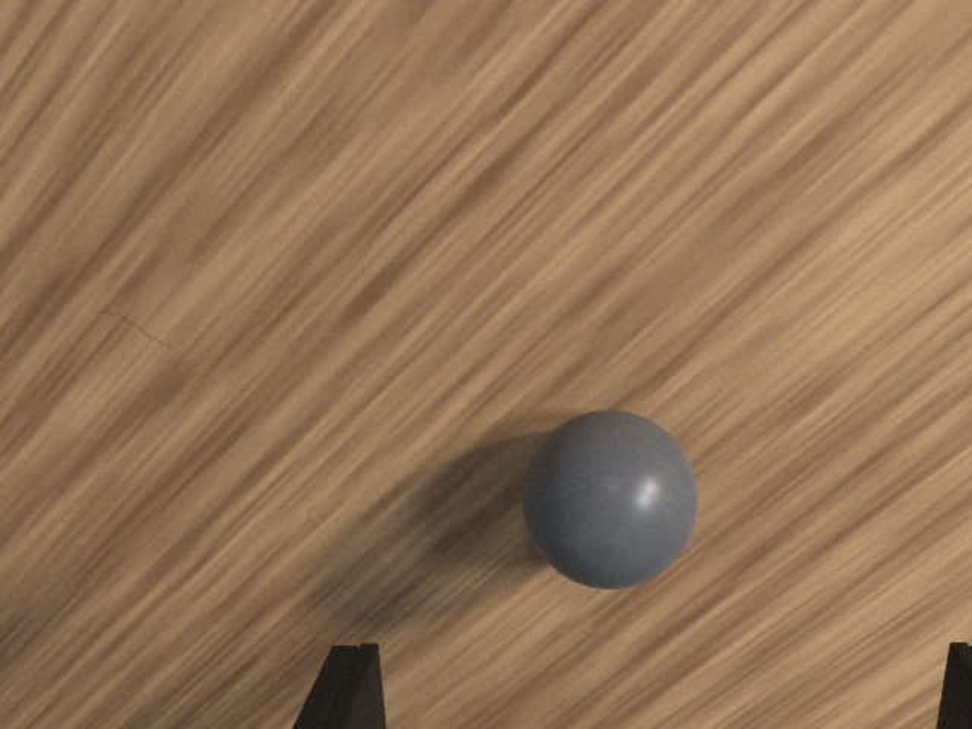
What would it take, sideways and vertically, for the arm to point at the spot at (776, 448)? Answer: 1.5 inches right / 0.0 inches up
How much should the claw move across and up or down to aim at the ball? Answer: 0.2 inches left / 0.2 inches up
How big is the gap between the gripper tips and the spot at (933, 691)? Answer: 5.7 inches
